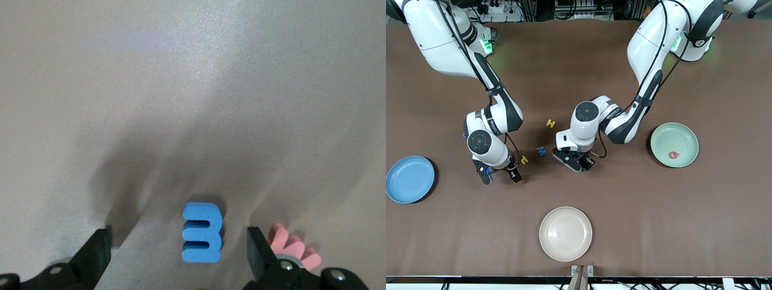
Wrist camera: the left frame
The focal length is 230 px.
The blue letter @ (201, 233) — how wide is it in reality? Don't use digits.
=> twenty-three millimetres
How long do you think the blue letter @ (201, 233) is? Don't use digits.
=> thirty-eight millimetres
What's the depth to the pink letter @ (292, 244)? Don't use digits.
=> one hundred forty-three millimetres
